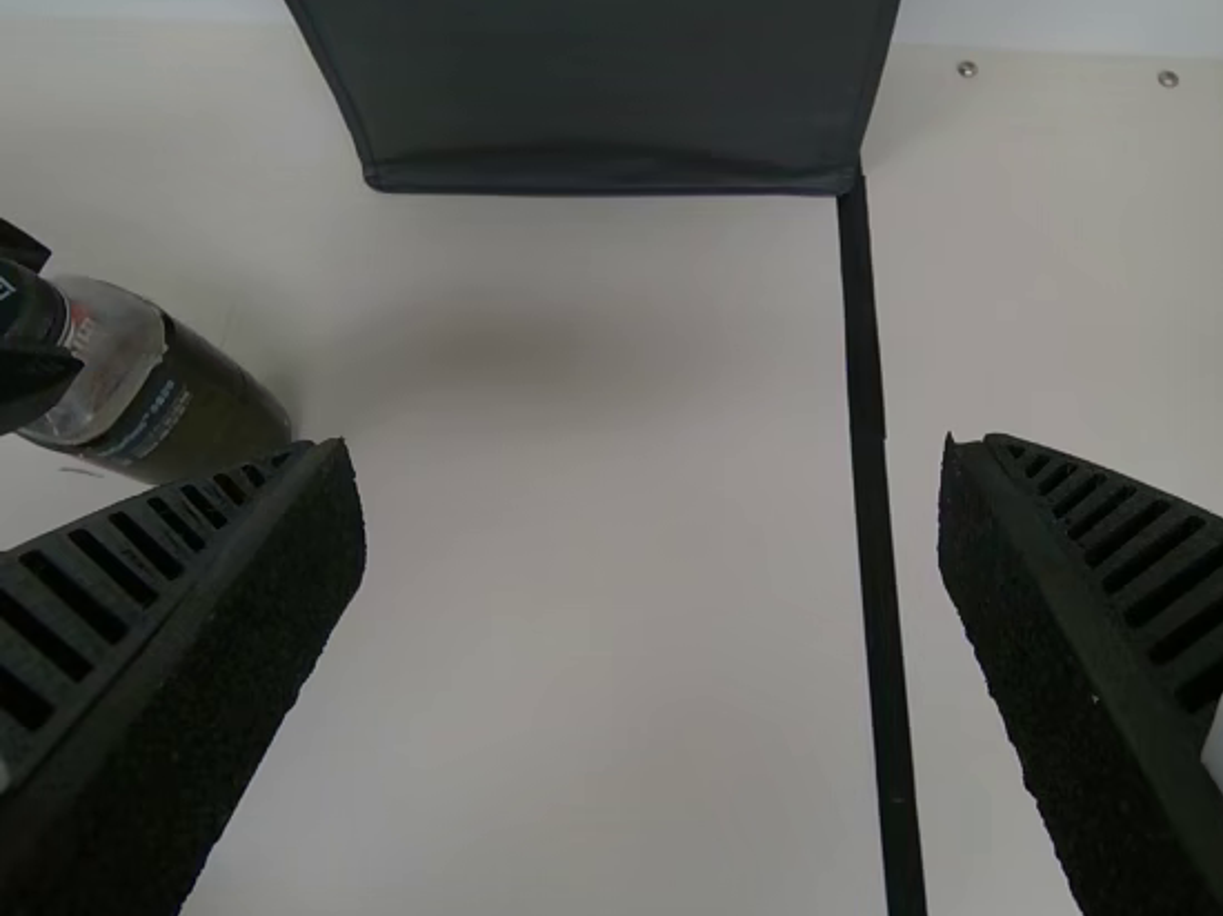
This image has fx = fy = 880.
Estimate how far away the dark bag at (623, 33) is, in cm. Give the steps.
Physical size ~ 28.8 cm
Opposite edges: (305, 33), (888, 33)
Apparent size = 888 - 305 = 583 px
Distance = focal length * physical size / apparent size = 880 * 28.8 / 583 = 43.5 cm
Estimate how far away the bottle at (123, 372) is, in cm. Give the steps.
Physical size ~ 6.4 cm
Opposite edges: (78, 456), (158, 308)
Apparent size = sqrt((158 - 78)**2 + (456 - 308)**2) = 168 px
Distance = focal length * physical size / apparent size = 880 * 6.4 / 168 = 33.5 cm
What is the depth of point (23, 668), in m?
0.071
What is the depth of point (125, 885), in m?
0.067
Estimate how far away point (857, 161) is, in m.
0.524
